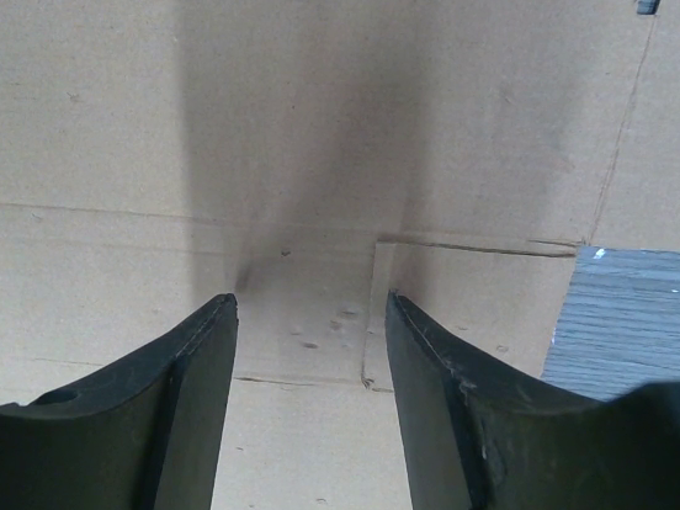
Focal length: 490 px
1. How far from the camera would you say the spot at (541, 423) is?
4.8 cm from the camera.
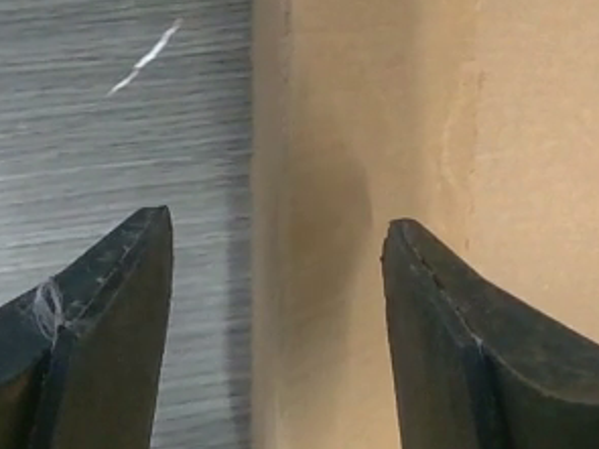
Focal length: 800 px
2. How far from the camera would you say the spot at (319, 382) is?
15.9 cm from the camera.
